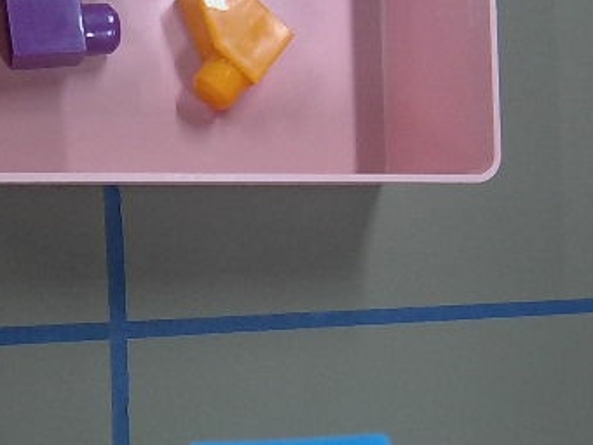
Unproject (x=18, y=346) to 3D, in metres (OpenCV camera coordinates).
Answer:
(-0.151, 0.067, 0.429)

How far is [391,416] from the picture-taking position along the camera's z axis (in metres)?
0.517

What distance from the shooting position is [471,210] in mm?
549

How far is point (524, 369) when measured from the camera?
559mm

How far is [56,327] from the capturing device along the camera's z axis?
1.435 ft

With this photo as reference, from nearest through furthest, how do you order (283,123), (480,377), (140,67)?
(140,67), (283,123), (480,377)

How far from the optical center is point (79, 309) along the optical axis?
0.443 meters

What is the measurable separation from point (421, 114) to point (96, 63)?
0.192 meters

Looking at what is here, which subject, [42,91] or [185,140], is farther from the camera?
[185,140]

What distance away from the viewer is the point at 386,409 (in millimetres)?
515

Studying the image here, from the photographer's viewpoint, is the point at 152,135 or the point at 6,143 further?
the point at 152,135

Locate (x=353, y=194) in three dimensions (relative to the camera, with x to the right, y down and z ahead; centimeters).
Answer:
(3.5, -1.7, 51.5)

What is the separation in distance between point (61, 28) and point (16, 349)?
0.172 m

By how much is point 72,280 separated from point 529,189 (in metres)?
0.313

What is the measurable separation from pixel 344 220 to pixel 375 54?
10.7 cm

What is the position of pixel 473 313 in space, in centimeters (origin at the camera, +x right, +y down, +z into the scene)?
(11.6, 6.0, 54.5)

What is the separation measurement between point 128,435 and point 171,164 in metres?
0.157

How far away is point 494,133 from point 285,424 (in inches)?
8.18

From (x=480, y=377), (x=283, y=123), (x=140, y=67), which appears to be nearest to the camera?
(x=140, y=67)

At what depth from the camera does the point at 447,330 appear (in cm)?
53.7

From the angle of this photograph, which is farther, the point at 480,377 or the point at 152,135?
the point at 480,377

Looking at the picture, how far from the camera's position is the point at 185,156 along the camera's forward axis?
0.472 m

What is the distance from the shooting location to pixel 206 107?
1.570 feet
